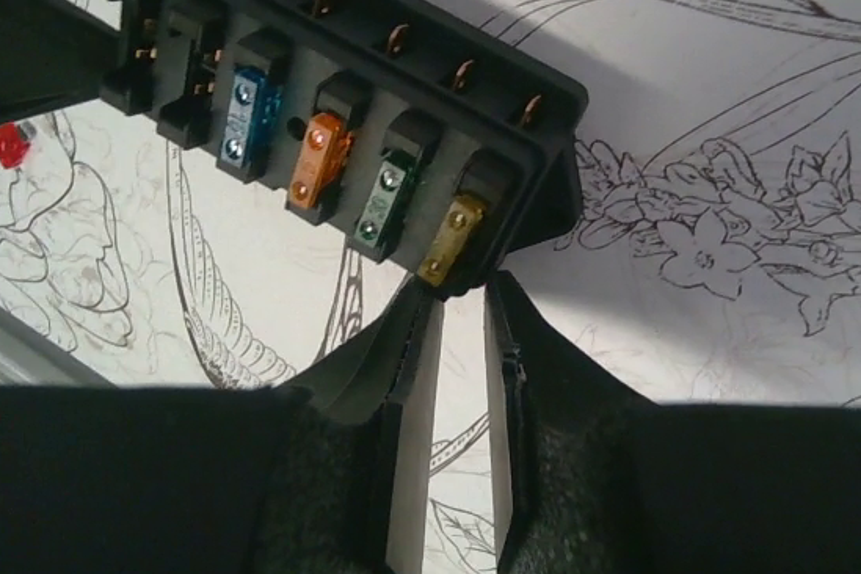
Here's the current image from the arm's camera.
Prompt: How far does the TCP still need to travel forward to reach the level of the red fuse @ (7,140), in cm?
Response: 6.4 cm in the pointing direction.

Prompt: I want to know the distance between the gripper fingertips and the yellow fuse @ (463,215). Give it in cm.
Response: 4.0 cm from the fingertips.

Prompt: Relative to the hand, does the red fuse @ (7,140) fall on the left or right?
Response: It's left for the red fuse @ (7,140).

Prompt: lateral delta fingertips to the fuse box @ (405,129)
Give it in cm.
Response: I'd say 0.6 cm left.

